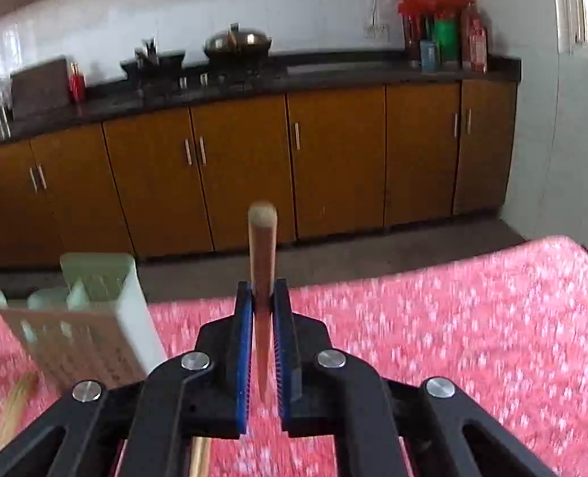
measured depth of point column 64, row 80 (meters) ... 1.51
point column 192, row 168 to point column 178, row 130 dist (meters) ... 0.17
farther from camera (point column 286, row 329 vs point column 373, row 94) ... point column 373, row 94
depth at point column 178, row 130 (meters) ... 1.30
point column 47, row 33 z-depth (meters) ... 1.40
